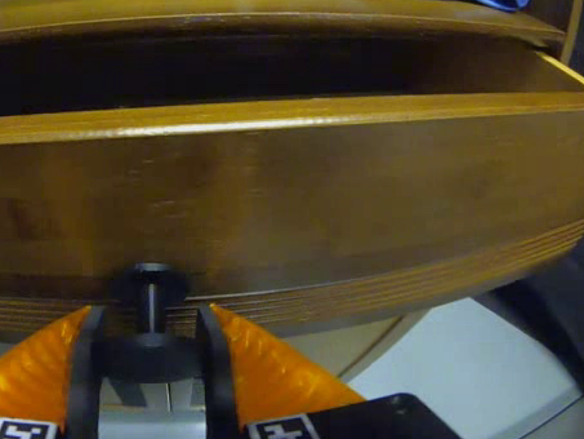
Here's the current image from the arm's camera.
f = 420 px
Q1. which is nearer, the countertop at column 145, row 8 or the wooden drawer at column 159, row 191
A1. Weighing the countertop at column 145, row 8 against the wooden drawer at column 159, row 191 for camera distance, the nearer is the wooden drawer.

Q2. which is nearer, the spot at column 77, row 418 or the spot at column 41, row 187
A2. Weighing the spot at column 77, row 418 against the spot at column 41, row 187 for camera distance, the nearer is the spot at column 77, row 418.

Q3. which is nearer, the spot at column 246, row 280 or the spot at column 315, row 199
A3. Weighing the spot at column 246, row 280 against the spot at column 315, row 199 for camera distance, the nearer is the spot at column 315, row 199.

